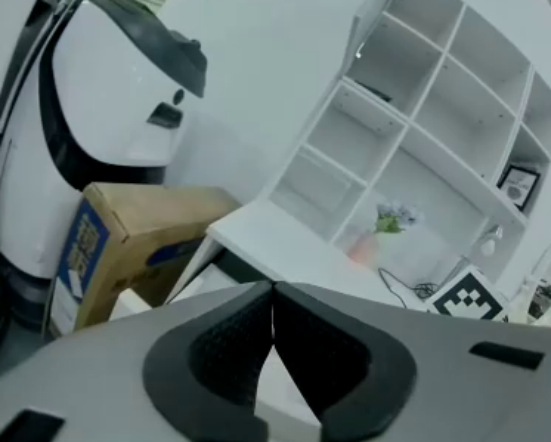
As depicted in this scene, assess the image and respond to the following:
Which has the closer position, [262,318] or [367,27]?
[262,318]

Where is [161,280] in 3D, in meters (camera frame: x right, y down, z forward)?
(-0.308, 0.171, 0.583)

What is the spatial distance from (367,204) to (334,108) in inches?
16.86

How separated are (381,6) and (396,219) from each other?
27.65 inches

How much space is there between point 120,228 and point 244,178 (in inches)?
25.80

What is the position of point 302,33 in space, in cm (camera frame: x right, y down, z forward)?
(12.9, -83.7, 78.1)

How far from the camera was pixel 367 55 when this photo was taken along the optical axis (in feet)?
2.436

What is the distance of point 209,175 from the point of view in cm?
97.2

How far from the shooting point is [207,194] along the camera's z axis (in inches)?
29.61

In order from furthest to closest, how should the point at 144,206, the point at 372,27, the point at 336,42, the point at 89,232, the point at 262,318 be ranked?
the point at 336,42, the point at 372,27, the point at 144,206, the point at 89,232, the point at 262,318

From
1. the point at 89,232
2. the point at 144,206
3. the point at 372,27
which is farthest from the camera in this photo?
the point at 372,27

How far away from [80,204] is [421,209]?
1.152 meters

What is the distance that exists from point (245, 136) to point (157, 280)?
0.665 m

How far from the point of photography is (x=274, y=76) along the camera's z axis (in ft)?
2.770

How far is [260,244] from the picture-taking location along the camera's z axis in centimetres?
45.3

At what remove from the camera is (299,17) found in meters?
0.761

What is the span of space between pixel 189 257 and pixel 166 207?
20.0cm

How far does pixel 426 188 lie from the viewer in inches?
34.21

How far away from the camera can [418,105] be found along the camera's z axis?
0.596 m

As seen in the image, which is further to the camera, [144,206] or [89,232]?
[144,206]

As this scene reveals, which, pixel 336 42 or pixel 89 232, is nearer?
pixel 89 232

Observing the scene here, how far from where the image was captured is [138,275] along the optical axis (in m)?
0.466

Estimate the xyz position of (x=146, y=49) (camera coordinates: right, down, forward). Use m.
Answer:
(-0.307, -0.389, 0.379)
